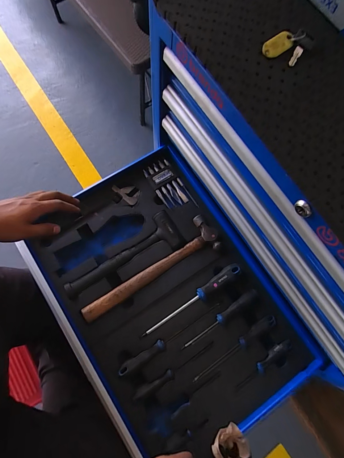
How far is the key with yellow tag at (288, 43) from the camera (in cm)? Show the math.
Edge pixels: (271, 59), (300, 29)
Physical span across the line of sight: about 5.0 cm
Span in pixels = sqrt((300 - 271)^2 + (59 - 29)^2) = 42 px
Focal length: about 250 px
Depth = focal length * physical span / span in pixels = 250 * 5.0 / 42 = 29.8 cm
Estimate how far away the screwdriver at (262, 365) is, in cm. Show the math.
Edge pixels: (238, 389), (289, 342)
Physical span across the line of sight: about 14.5 cm
Span in pixels = sqrt((289 - 238)^2 + (389 - 342)^2) = 69 px
Depth = focal length * physical span / span in pixels = 250 * 14.5 / 69 = 52.5 cm
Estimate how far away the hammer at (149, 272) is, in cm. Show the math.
Edge pixels: (88, 322), (208, 226)
Physical span across the line of sight: about 33.3 cm
Span in pixels = sqrt((208 - 88)^2 + (322 - 226)^2) = 154 px
Depth = focal length * physical span / span in pixels = 250 * 33.3 / 154 = 54.1 cm
